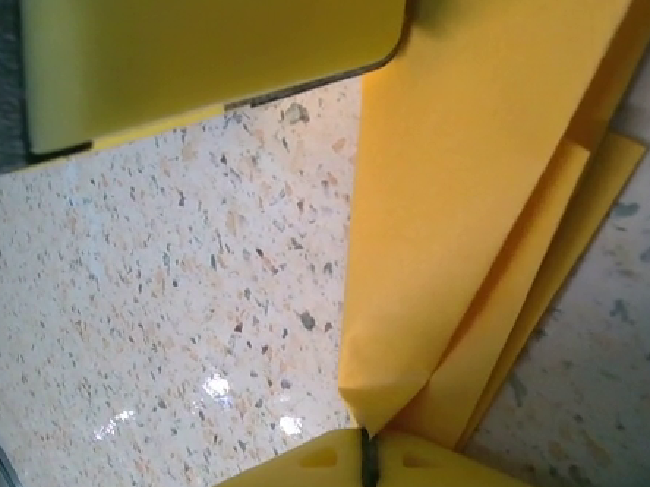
> So how far away from us is point (477, 92) in this picture?
A. 2 centimeters
B. 7 centimeters
C. 4 centimeters
B.
> So how far away from us is point (195, 234) in this picture?
A. 32 centimeters
B. 8 centimeters
C. 20 centimeters
D. 13 centimeters
D.
> So how far away from us is point (637, 240) in this picture?
A. 6 centimeters
B. 2 centimeters
C. 10 centimeters
D. 4 centimeters
A.
> So how far away from us is point (49, 378) in this picture?
A. 8 centimeters
B. 22 centimeters
C. 13 centimeters
D. 5 centimeters
B.
> So how far away from us is point (224, 300) in this picture?
A. 12 centimeters
B. 6 centimeters
C. 27 centimeters
A.
> So how far away from us is point (157, 186) in this picture?
A. 4 centimeters
B. 14 centimeters
C. 2 centimeters
D. 8 centimeters
B.
